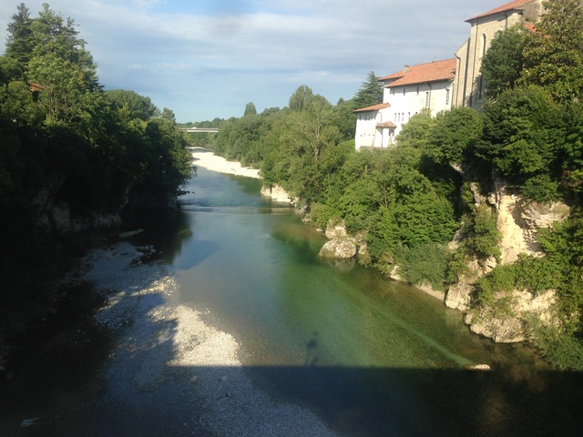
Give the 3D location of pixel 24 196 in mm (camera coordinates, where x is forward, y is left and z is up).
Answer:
(21094, 12747, 1064)

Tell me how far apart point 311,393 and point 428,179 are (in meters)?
17.0

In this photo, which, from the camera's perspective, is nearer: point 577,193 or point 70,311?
point 577,193

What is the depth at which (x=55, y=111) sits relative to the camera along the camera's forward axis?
32062mm

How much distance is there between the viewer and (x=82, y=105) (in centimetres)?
3375

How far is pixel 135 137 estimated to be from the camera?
4438 cm

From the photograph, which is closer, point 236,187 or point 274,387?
point 274,387

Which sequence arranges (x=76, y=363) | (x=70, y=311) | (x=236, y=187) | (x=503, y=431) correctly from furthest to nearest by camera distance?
(x=236, y=187) > (x=70, y=311) > (x=76, y=363) > (x=503, y=431)

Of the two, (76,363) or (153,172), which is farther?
(153,172)

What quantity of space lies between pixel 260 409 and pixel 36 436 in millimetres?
6617

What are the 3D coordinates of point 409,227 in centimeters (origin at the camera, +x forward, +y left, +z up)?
(2762, -737, -54)

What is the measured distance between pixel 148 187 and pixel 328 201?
22272 millimetres

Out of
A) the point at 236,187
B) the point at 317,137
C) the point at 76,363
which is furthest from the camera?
the point at 236,187

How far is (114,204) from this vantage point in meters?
40.4

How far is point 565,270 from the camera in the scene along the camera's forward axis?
17.6 meters

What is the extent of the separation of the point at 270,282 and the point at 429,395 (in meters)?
13.0

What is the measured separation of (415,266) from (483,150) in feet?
27.5

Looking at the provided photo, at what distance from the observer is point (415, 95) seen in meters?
41.7

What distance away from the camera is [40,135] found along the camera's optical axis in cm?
2452

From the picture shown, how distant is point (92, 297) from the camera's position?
2358cm

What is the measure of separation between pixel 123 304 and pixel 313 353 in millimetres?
10724

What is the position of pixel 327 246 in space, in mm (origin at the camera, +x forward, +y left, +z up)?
(32938, -2679, -2068)

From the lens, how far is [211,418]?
46.0ft
